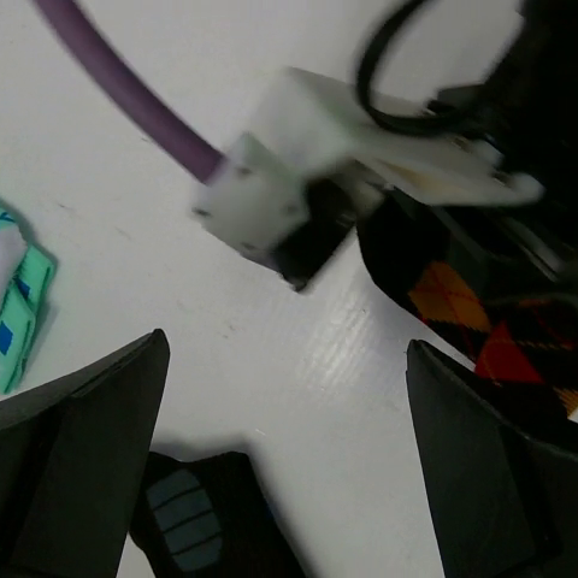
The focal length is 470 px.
Centering the tool tip on the sock @ (204,524) calls for a sideways translation of 0.055 m to the left.
